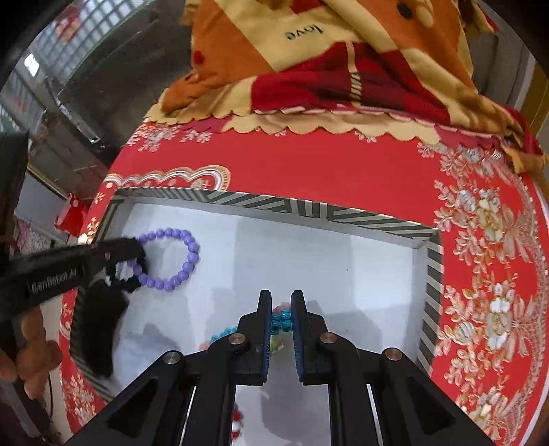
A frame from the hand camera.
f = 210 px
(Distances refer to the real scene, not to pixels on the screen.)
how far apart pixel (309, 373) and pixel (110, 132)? 46.2 in.
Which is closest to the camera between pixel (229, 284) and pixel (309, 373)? Pixel (309, 373).
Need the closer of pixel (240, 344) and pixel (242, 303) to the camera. Pixel (240, 344).
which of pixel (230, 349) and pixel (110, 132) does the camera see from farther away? Pixel (110, 132).
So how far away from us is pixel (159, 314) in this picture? 6.6 in.
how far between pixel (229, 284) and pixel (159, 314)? 3.1 in.
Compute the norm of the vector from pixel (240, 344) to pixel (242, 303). 3.6 in.
